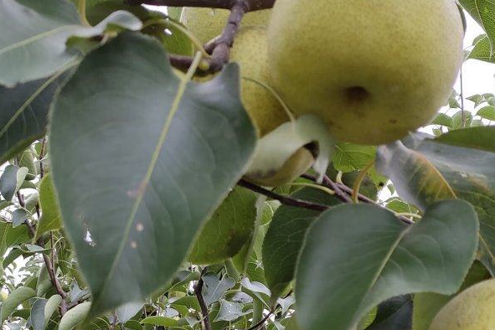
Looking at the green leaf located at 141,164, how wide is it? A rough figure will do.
7cm

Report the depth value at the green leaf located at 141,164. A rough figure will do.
36cm

